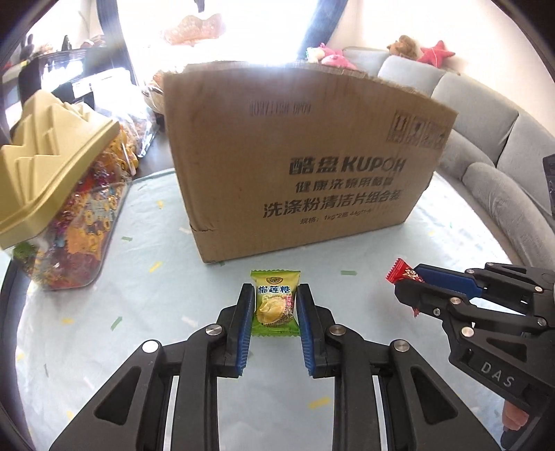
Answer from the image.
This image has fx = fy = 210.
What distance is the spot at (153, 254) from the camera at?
18 cm
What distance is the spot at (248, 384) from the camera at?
12 cm
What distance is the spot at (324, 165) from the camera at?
13 cm
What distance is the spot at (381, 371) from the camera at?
6 cm
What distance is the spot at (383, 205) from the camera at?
18 cm
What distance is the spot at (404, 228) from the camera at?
22 cm
